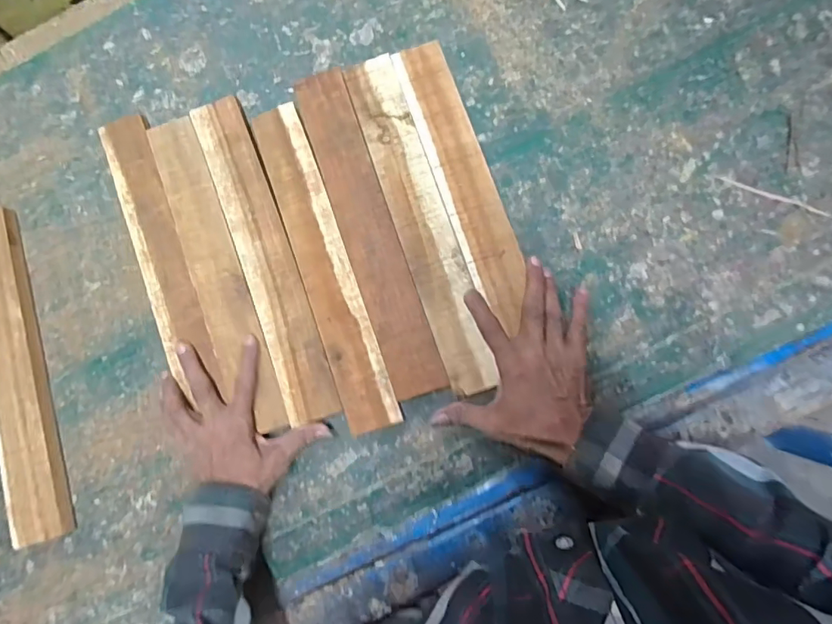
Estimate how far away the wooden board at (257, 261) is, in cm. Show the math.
Opposite edges: (214, 104), (318, 419)
Real span ≈ 36.1 cm
Span in the image = √((318 − 214)² + (419 − 104)²) = 332 px
Focal length ≈ 490 px
Distance from the camera = focal length × real span / span in the image = 490 × 36.1 / 332 = 53.3 cm
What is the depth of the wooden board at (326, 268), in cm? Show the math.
Opposite edges: (272, 110), (378, 429)
Real span ≈ 36.1 cm
Span in the image = √((378 − 272)² + (429 − 110)²) = 336 px
Distance from the camera = focal length × real span / span in the image = 490 × 36.1 / 336 = 52.6 cm
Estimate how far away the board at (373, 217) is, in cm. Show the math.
Opposite edges: (316, 76), (424, 394)
Real span ≈ 35.9 cm
Span in the image = √((424 − 316)² + (394 − 76)²) = 336 px
Distance from the camera = focal length × real span / span in the image = 490 × 35.9 / 336 = 52.4 cm
